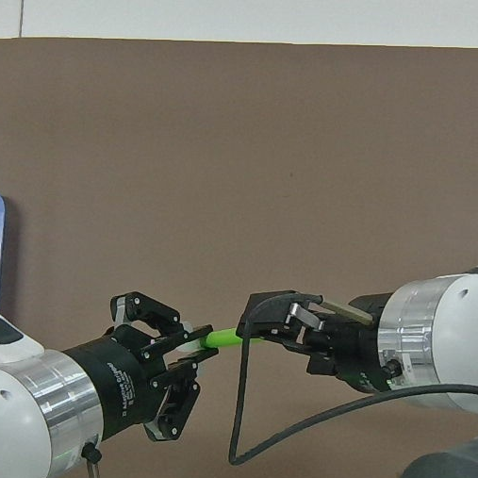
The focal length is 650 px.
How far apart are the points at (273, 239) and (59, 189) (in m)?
0.305
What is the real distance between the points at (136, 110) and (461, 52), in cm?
47.7
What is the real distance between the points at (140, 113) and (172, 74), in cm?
7.4
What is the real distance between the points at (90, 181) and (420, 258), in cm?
46.9
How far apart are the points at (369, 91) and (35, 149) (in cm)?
47.8
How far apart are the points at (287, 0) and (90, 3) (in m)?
0.287
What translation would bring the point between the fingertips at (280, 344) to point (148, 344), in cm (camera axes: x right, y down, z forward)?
-11.1, -0.3, -4.4
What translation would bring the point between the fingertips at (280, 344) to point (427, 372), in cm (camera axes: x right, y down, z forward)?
9.4, 0.2, -19.3
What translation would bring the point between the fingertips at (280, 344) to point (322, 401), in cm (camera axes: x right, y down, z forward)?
5.3, 9.6, 26.7
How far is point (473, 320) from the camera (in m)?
0.374
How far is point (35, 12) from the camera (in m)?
0.933
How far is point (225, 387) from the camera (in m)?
0.861
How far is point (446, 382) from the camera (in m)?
0.397
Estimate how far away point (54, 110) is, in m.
0.919
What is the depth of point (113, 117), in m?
0.922
